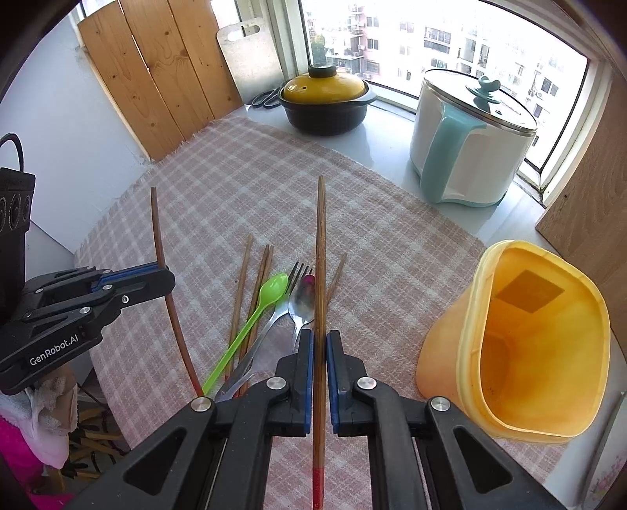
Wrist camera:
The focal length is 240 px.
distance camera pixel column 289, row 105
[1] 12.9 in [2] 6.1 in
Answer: [1] 12.9 in
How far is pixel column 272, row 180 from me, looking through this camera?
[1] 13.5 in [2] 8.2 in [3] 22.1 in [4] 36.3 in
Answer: [1] 13.5 in
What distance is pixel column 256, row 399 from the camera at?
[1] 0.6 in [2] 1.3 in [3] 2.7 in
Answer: [3] 2.7 in
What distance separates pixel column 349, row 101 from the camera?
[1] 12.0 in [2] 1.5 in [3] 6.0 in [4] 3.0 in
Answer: [1] 12.0 in
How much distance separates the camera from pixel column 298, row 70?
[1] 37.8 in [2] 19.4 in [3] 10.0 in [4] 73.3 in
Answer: [2] 19.4 in
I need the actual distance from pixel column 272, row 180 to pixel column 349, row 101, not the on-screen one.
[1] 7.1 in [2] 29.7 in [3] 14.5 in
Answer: [1] 7.1 in
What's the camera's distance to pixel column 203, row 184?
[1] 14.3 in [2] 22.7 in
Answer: [1] 14.3 in
